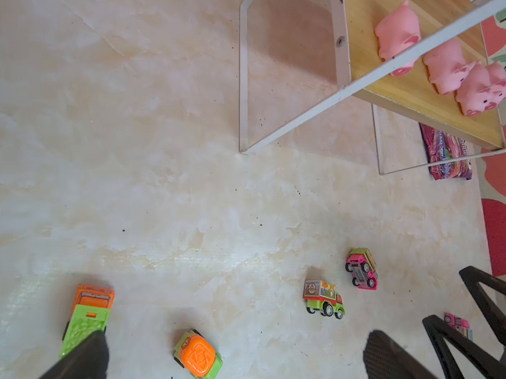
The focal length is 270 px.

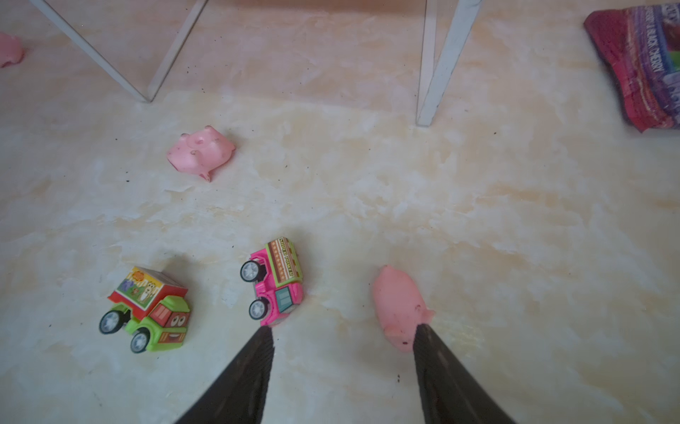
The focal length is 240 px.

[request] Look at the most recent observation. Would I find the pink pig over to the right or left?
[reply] left
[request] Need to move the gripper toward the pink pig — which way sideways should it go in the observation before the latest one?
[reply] right
